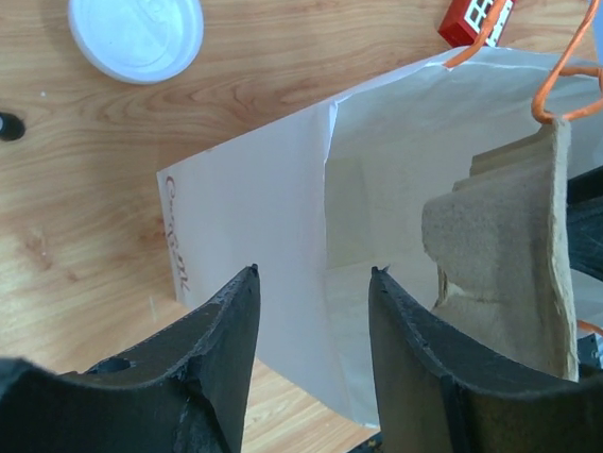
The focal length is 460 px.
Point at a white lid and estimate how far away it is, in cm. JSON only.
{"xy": [136, 16], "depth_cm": 34.1}
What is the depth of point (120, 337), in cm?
36.6
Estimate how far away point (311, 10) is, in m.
0.454
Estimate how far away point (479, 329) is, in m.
0.145
